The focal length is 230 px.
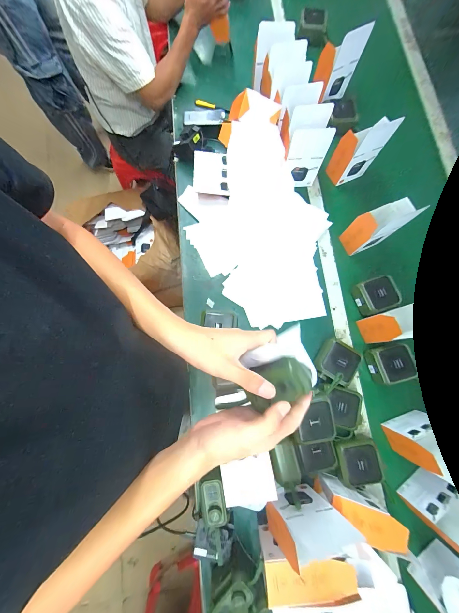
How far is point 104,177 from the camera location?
64.29 inches

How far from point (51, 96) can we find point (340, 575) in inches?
73.02

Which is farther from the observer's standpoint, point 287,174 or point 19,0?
point 19,0

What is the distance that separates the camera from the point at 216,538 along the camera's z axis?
48.3cm

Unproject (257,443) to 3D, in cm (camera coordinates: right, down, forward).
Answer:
(3.0, 15.1, 25.8)

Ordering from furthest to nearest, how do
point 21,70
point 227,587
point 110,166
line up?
point 110,166 > point 21,70 > point 227,587

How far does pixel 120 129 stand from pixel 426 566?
1625 mm

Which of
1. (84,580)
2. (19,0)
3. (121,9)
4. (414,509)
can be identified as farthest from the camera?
(19,0)

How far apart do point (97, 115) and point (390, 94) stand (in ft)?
3.412

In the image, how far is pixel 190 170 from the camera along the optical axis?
0.740m

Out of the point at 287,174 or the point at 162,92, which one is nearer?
the point at 287,174

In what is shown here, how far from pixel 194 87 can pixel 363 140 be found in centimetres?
67.7

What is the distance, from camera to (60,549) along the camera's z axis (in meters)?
0.190

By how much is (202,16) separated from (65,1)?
376 millimetres

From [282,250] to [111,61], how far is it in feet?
2.548

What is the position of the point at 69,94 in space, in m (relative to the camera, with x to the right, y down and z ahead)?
(-0.744, -0.987, 1.089)

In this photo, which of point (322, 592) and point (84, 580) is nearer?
point (84, 580)

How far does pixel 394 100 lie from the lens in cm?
65.8

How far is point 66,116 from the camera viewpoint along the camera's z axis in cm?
120.2

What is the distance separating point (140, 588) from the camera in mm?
1148

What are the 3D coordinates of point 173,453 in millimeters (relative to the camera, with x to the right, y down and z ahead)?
(-66, 171, 274)

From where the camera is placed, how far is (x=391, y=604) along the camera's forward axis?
0.445 m

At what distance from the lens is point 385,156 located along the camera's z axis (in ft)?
2.245
